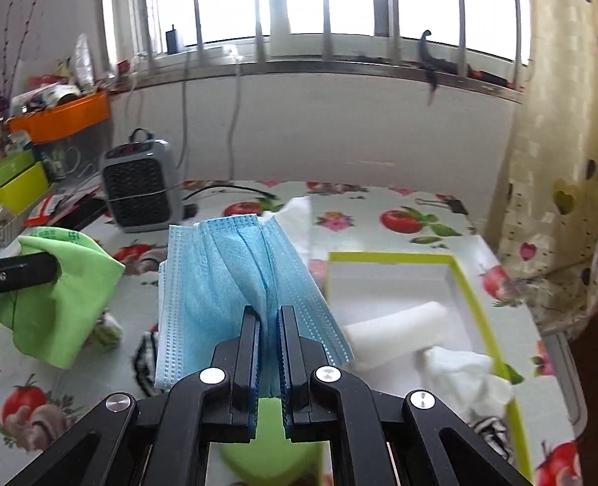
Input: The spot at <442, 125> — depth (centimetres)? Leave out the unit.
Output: 54.7
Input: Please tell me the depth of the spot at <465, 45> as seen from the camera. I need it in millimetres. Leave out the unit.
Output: 448
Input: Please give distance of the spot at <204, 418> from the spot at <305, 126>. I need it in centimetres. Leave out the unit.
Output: 61.4
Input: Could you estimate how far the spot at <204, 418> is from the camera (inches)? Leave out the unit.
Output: 2.5
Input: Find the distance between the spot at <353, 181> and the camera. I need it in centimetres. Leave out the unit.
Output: 65.3
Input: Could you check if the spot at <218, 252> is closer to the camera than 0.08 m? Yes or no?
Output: No
